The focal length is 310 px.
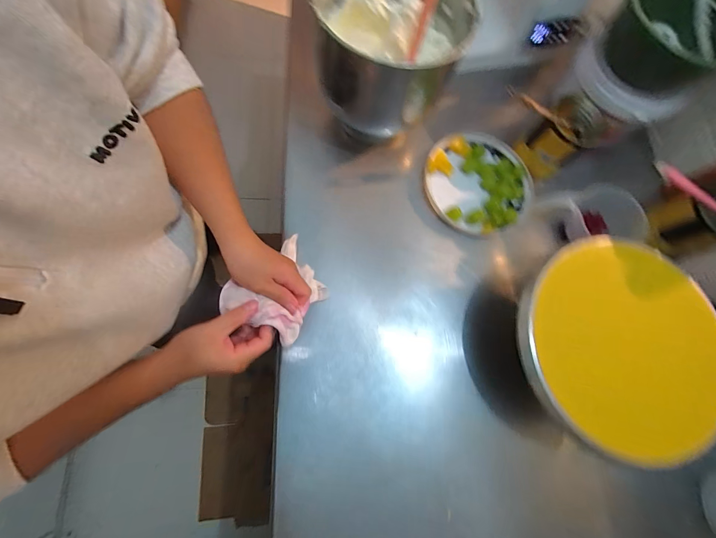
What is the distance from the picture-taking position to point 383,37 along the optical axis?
0.46m

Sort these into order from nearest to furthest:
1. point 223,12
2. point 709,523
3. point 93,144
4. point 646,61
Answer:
1. point 93,144
2. point 709,523
3. point 646,61
4. point 223,12

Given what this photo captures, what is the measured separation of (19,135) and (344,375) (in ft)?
1.43

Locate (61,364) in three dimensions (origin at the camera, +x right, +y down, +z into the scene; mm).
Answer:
(-230, 74, 238)

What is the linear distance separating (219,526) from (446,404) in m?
1.13

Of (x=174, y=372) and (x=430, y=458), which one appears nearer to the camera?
(x=174, y=372)

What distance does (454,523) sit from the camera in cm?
45.0

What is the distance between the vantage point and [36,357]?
0.21 meters

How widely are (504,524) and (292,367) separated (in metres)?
0.39

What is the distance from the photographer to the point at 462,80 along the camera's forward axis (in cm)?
71.0

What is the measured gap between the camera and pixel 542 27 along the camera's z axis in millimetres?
601

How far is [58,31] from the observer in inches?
6.13

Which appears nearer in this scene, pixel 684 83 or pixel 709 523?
pixel 709 523

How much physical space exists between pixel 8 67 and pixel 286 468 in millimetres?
498

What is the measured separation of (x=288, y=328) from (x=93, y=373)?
0.603 feet

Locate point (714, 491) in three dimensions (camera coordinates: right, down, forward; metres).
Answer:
(0.550, 0.342, 0.473)

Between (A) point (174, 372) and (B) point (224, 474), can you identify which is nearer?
(A) point (174, 372)

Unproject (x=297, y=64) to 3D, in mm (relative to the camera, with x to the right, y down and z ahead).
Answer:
(-124, -422, 633)

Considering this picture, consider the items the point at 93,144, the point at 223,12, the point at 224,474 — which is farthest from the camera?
the point at 223,12

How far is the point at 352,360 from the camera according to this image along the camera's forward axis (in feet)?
1.64

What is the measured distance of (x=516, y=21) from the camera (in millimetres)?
620

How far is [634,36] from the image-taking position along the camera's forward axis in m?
0.59

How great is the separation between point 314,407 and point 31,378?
337mm
